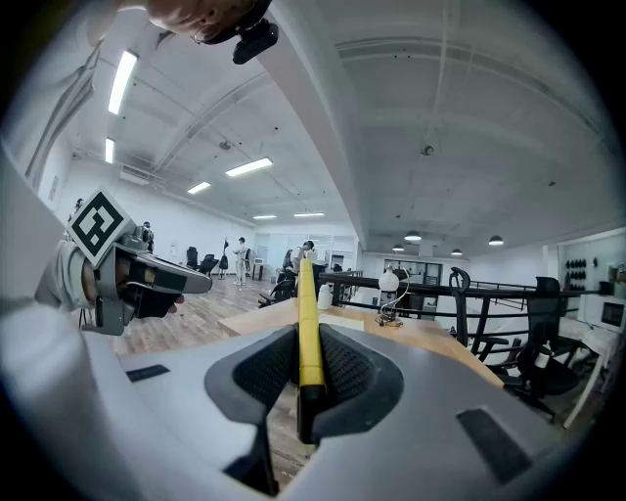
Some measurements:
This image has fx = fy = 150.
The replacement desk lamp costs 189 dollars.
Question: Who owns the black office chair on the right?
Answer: I can't tell from the photo.

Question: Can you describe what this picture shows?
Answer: A wide fisheye view shows a gripper holding a long yellow and black object in a bright, open office with desks, chairs and a few people in the background.

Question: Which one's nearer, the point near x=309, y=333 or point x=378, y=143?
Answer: The point near x=309, y=333 is closest.

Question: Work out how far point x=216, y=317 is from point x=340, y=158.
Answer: Around 2.87 m.

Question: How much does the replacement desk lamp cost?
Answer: The replacement desk lamp costs 189 dollars.

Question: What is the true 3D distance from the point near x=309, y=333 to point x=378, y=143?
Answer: Just about 3.34 m.

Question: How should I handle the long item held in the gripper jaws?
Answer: Keep a steady, gentle grip on it so it doesn't slip out.

